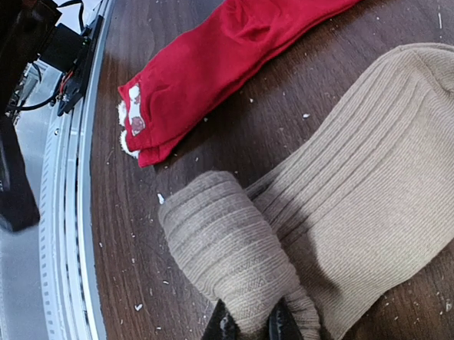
> Which side of the image has the plain tan-brown ribbed knit sock at x=392, y=176 in it, left or right?
Right
> With left and right reversed by mistake, which of the red sock at x=210, y=60 or the plain tan-brown ribbed knit sock at x=392, y=176 would be picked as 'the one on the left'?
The plain tan-brown ribbed knit sock
> If the red sock at x=210, y=60 were picked up and set down right beside the plain tan-brown ribbed knit sock at x=392, y=176, would it have moved mostly away from the camera or toward the camera?
Toward the camera
> If two balls were rolled at equal speed straight from the camera, one to the plain tan-brown ribbed knit sock at x=392, y=176 and one to the red sock at x=210, y=60, which object would be hit first, the plain tan-brown ribbed knit sock at x=392, y=176 or the red sock at x=210, y=60?
The plain tan-brown ribbed knit sock
